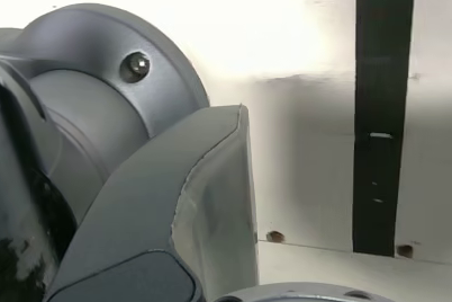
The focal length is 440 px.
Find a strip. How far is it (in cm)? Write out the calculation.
Pixel: (382, 82)
Opposite edges: (356, 83), (406, 87)
Span in the image = √((406 - 356)² + (87 - 83)²) = 50 px
Actual span ≈ 1.9 cm
Depth = focal length × actual span / span in the image = 440 × 1.9 / 50 = 16.7 cm
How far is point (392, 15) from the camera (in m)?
0.158
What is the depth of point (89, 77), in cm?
18.0
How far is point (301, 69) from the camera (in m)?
0.179
